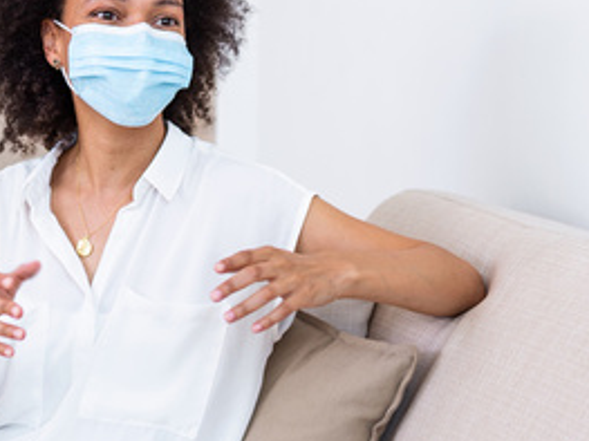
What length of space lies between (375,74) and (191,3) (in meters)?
0.42

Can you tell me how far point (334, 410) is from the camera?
5.11ft

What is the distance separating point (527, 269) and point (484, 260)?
0.35 ft

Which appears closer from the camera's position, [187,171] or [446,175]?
[187,171]

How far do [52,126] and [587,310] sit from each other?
0.84 meters

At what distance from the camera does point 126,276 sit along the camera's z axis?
66.7 inches

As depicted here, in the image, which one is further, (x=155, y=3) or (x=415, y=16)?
(x=415, y=16)

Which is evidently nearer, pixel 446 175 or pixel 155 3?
pixel 155 3

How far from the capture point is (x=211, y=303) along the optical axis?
1.67 meters

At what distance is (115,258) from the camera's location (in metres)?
1.70

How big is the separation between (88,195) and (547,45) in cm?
56

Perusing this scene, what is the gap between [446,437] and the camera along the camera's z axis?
4.79 ft

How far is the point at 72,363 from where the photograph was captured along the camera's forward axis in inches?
66.0

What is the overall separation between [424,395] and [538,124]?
41 centimetres

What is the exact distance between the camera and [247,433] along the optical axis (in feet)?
5.38

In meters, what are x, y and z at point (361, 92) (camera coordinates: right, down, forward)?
(0.10, -0.19, 2.30)

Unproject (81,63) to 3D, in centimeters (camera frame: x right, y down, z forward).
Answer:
(-24, -17, 170)

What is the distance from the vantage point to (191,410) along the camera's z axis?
5.34 ft

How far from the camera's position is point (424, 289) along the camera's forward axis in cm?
154

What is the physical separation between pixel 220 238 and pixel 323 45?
0.81 metres

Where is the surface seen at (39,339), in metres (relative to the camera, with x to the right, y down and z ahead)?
(-0.28, 0.13, 1.69)
